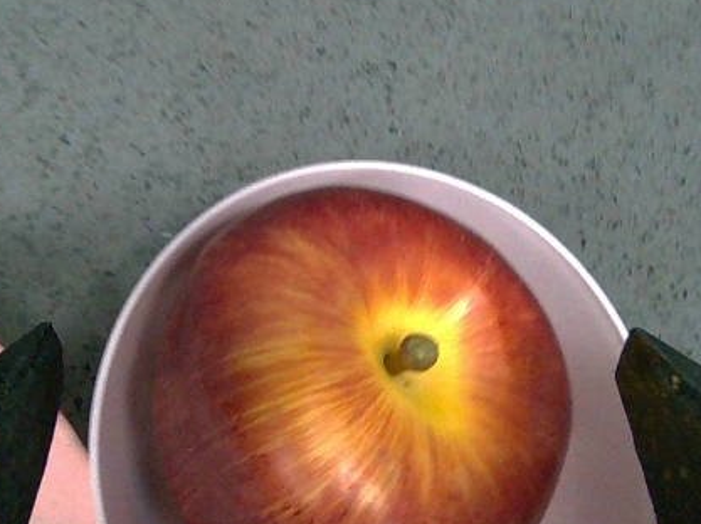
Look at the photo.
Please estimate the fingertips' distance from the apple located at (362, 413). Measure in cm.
1.0 centimeters

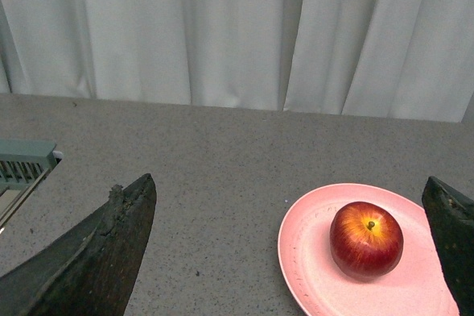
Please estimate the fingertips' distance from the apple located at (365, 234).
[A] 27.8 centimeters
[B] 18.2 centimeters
[A] 27.8 centimeters

